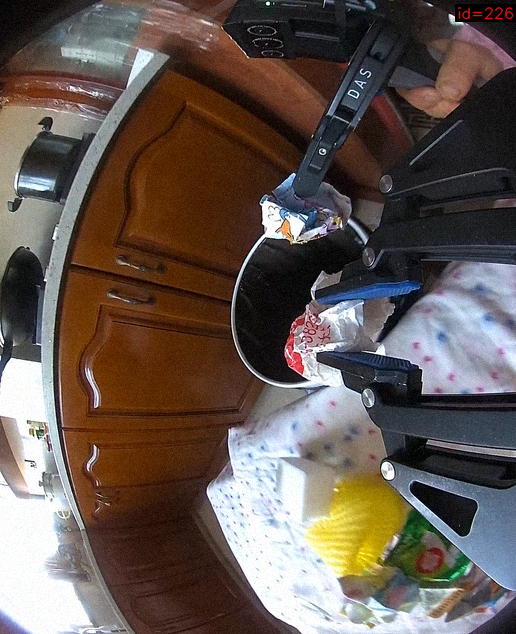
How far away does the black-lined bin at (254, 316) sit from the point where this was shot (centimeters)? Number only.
32.8

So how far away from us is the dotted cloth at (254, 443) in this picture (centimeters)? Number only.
28.9

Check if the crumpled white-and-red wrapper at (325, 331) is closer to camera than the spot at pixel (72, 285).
Yes.

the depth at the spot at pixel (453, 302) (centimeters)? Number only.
14.9

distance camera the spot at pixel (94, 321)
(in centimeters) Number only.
42.3

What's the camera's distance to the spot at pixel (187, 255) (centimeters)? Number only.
49.3

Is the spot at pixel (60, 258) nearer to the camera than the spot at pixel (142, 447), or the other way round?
spot at pixel (60, 258)

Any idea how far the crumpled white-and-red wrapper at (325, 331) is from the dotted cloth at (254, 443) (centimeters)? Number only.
23.1

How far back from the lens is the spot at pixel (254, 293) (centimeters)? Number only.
33.1

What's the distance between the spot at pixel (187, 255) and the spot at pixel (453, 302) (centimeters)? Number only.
48.3

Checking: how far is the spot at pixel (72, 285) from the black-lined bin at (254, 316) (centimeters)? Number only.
35.9

